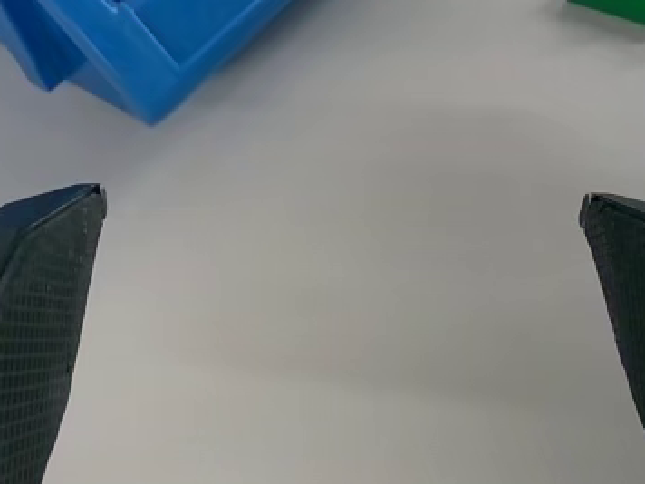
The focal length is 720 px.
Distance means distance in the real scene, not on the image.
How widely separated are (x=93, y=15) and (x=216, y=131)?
0.05 m

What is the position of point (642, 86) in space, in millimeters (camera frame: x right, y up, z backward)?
(86, 42, -193)

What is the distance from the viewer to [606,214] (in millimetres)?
98

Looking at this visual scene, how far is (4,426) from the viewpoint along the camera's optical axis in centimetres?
6.8

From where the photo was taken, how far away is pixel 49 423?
0.263 feet

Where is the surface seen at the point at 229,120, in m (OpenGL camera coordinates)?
(-0.028, 0.036, -0.210)

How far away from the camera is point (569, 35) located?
0.681 ft

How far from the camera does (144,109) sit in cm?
18.1

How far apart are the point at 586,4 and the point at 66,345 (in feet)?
0.62

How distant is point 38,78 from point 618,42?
17.0 centimetres

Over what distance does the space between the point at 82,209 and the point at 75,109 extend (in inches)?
5.68

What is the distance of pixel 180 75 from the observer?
18.1 cm

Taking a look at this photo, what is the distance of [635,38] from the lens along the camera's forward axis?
0.20 meters

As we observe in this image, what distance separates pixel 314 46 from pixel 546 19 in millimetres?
71

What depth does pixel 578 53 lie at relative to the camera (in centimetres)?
20.3

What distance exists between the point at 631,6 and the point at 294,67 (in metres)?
0.10

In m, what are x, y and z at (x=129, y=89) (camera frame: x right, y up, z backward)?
(-0.049, 0.038, -0.177)

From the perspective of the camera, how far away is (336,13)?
229 mm
